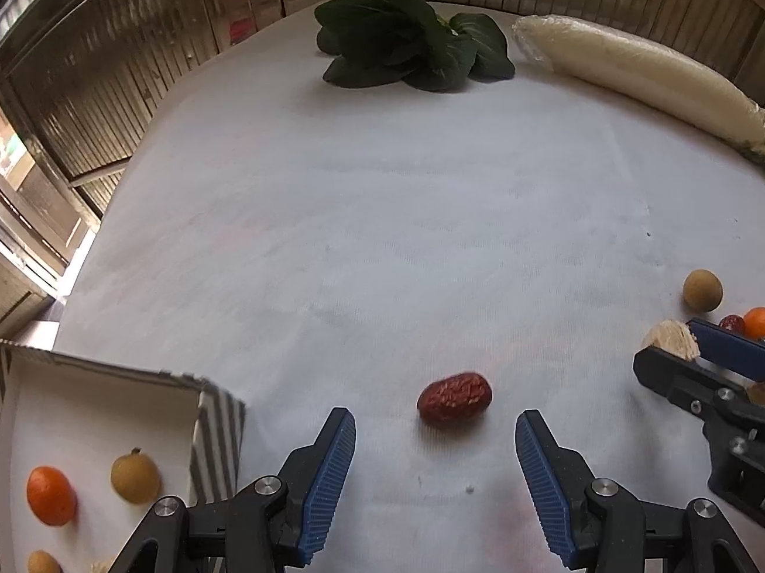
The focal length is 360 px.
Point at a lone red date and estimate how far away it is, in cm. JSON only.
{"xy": [455, 397], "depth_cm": 13.0}
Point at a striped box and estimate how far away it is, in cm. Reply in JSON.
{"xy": [216, 418], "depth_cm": 11.2}
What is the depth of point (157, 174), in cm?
19.9
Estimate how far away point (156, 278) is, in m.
0.162
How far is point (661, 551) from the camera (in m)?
0.061
